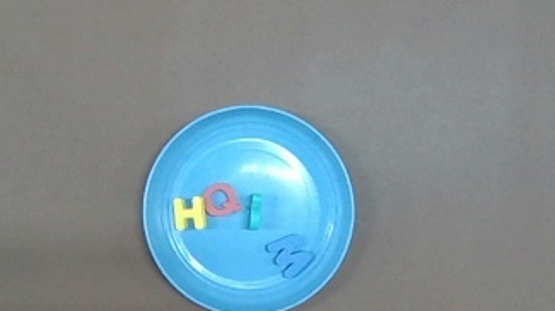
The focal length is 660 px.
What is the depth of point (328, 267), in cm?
62.1
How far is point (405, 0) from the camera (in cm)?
63.4
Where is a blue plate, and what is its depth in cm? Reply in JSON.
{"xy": [248, 192], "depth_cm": 63.5}
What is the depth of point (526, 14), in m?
0.632
